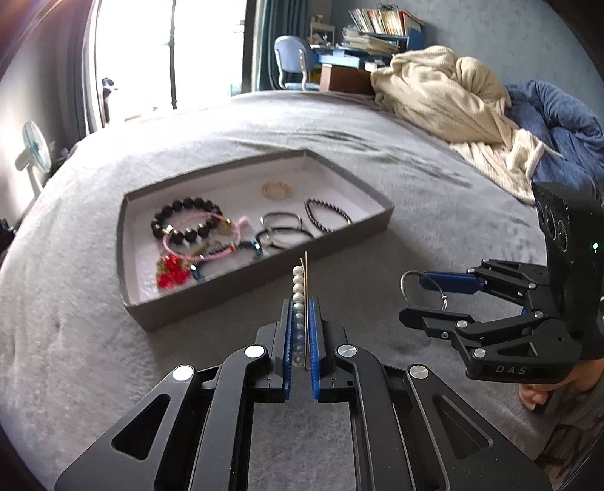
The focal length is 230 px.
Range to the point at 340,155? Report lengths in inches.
Somewhere near 17.3 inches.

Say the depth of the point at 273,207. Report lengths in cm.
Maybe 28.8 centimeters.

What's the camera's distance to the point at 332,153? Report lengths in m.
Maybe 0.439 meters.

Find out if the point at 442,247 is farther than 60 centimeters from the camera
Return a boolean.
False

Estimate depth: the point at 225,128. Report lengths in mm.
Estimated at 534 millimeters.

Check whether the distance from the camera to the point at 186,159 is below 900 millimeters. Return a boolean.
True

